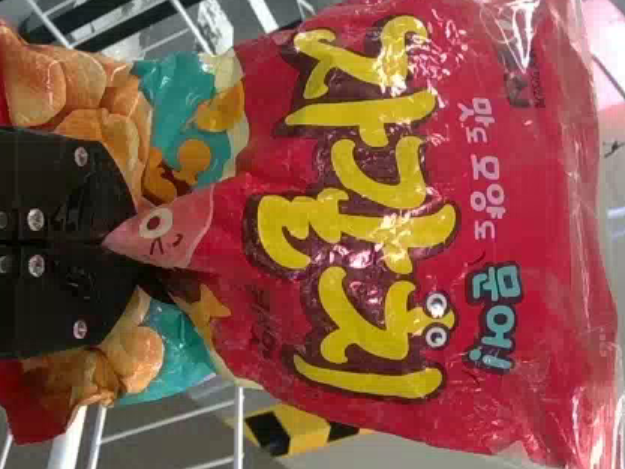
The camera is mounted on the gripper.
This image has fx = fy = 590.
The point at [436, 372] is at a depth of 16.2 cm.
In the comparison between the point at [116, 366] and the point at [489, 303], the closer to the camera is the point at [489, 303].
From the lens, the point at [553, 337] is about 15.1 cm away.
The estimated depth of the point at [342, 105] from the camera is 16.0 cm.
